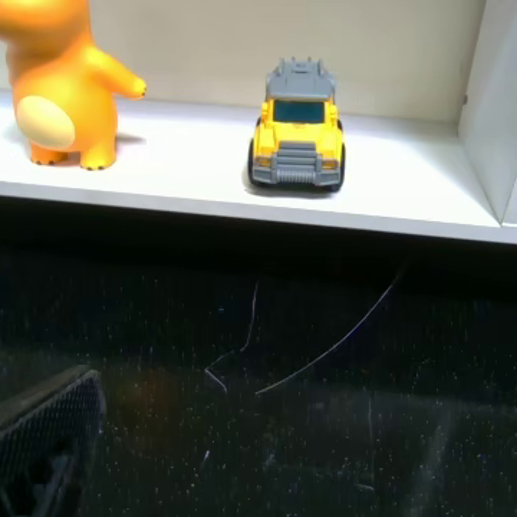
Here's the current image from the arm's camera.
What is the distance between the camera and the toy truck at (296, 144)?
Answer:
28.6 centimetres.
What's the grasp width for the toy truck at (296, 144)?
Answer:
5.3 centimetres.
